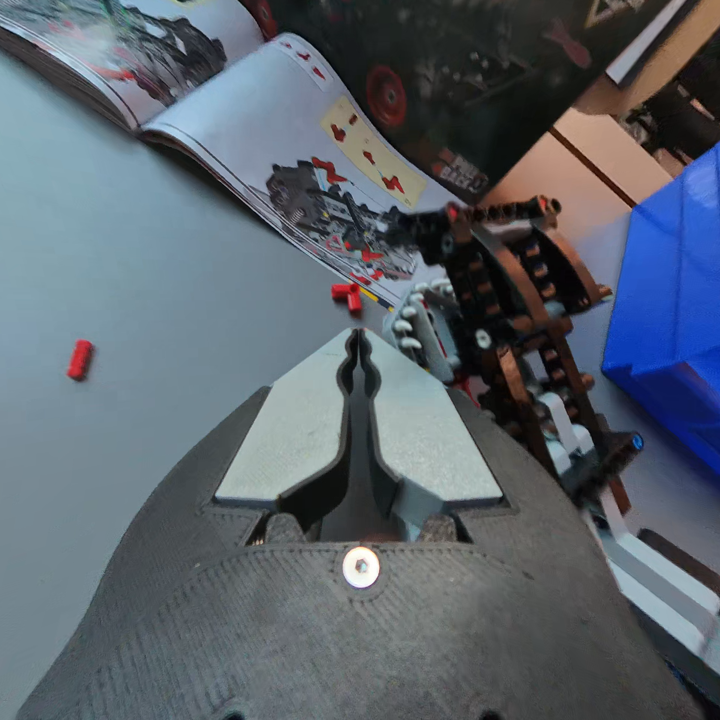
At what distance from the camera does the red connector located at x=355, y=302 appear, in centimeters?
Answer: 17.2 cm
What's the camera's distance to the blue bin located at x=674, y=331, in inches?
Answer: 8.2 in
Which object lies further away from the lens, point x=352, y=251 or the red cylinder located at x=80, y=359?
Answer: Point x=352, y=251
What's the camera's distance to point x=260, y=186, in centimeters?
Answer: 16.9 cm
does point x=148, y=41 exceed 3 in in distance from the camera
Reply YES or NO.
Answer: YES
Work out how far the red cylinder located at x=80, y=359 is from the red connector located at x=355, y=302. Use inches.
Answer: 4.9 in
